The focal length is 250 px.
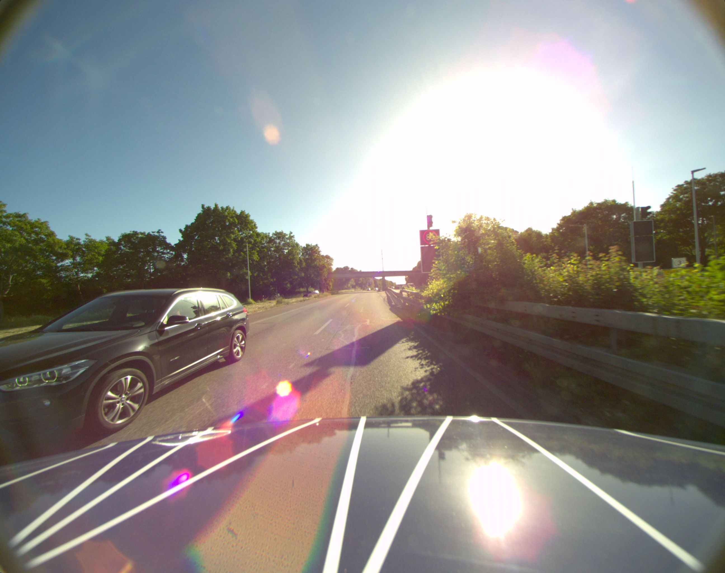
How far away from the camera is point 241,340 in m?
5.79

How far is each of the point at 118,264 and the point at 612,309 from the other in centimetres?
4459

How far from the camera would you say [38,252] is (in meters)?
29.0

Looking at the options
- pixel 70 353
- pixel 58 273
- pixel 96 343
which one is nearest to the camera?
pixel 70 353

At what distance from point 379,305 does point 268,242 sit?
40143mm

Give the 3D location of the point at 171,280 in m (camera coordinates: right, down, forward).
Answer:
(-30.37, -1.37, 40.15)

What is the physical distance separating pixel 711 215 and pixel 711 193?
3837 millimetres

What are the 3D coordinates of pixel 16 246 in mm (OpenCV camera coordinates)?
(-37081, -4578, 27148)

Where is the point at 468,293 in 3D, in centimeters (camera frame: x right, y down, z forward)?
(249, 9, 608)

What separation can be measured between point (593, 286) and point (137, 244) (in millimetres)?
46082

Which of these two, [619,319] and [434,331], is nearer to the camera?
[619,319]

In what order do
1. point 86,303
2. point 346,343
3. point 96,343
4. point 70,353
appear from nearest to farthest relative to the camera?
point 70,353, point 96,343, point 346,343, point 86,303

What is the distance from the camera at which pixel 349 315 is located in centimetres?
1517

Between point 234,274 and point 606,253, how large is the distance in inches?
3081

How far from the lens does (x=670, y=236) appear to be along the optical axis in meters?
47.2

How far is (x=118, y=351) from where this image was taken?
3.06m

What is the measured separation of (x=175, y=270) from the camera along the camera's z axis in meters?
36.7

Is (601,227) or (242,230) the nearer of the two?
(242,230)

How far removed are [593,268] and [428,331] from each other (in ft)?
19.8

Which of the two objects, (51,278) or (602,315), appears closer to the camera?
(602,315)

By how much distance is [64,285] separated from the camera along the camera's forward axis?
117 ft

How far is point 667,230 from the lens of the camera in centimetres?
5198

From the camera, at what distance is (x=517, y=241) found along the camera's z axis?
275 inches
